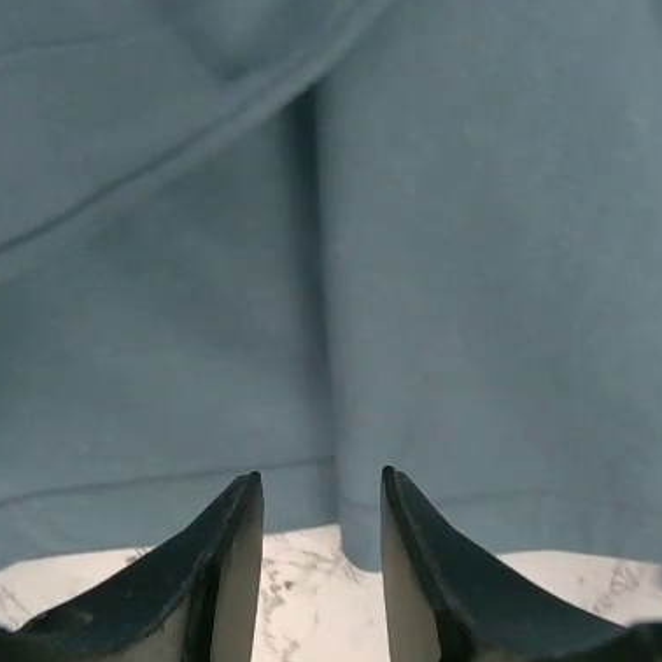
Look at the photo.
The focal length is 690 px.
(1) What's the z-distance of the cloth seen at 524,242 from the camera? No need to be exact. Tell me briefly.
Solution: Around 17 cm.
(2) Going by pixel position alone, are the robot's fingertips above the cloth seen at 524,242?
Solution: No.
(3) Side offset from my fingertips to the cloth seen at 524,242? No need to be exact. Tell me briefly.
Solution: From here, 5 cm right.
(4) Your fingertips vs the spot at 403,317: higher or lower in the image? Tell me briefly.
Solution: In the image, the fingertips appear lower than the spot at 403,317.
